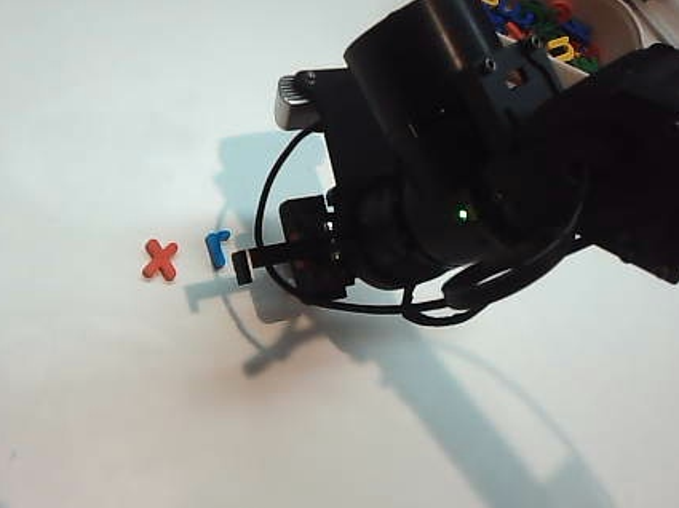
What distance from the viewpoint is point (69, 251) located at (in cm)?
42.6

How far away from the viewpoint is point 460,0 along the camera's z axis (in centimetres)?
28.6

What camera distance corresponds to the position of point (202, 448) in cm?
41.5

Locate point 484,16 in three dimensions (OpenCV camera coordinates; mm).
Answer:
(58, -95, 294)

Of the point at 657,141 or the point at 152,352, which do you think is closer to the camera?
the point at 657,141

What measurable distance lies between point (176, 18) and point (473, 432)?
0.360m

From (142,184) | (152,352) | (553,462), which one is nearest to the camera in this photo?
(152,352)

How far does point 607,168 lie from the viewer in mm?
239

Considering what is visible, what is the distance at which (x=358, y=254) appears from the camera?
37.3 cm

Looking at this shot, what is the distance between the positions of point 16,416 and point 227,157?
0.215 meters

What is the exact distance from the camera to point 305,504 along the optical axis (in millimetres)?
427

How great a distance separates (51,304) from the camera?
1.344ft

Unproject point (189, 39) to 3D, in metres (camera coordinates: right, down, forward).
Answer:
(-0.109, -0.156, 0.522)

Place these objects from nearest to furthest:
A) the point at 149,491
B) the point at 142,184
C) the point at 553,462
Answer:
the point at 149,491, the point at 142,184, the point at 553,462

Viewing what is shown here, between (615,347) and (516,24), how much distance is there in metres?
0.292

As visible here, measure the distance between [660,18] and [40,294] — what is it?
2.226ft

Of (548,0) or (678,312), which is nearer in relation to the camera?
(678,312)

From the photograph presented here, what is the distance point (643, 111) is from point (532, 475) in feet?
1.099

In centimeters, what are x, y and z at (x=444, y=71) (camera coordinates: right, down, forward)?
(4.0, -7.0, 28.0)

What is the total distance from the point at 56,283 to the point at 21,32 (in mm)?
176

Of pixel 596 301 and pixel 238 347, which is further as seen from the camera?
pixel 596 301

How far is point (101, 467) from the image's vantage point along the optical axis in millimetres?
389

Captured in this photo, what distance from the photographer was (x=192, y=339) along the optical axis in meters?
0.437
